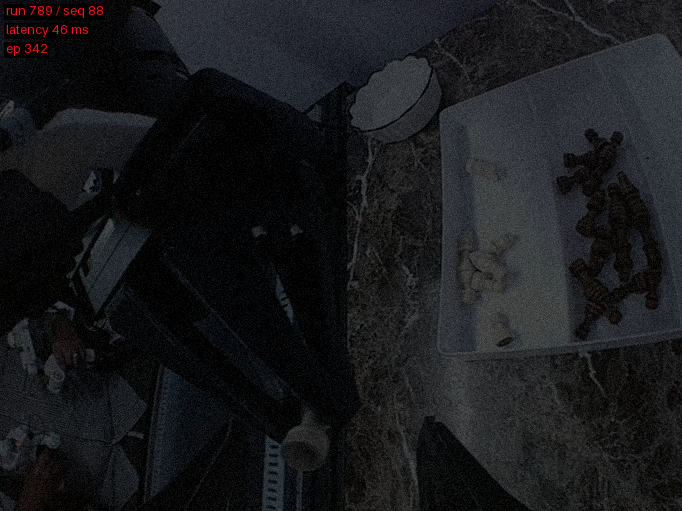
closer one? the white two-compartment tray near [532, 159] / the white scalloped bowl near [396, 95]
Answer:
The nearer one is the white two-compartment tray.
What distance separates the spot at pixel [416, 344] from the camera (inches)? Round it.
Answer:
That's 13 inches.
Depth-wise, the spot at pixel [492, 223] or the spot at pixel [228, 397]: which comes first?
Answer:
It's the spot at pixel [228, 397].
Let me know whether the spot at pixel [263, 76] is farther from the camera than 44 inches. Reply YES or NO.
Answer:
NO
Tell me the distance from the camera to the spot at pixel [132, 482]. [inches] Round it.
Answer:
28 inches, roughly.
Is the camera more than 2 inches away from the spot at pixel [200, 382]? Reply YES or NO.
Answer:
YES
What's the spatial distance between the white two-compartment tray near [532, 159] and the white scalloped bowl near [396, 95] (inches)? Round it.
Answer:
It comes to 10 inches.
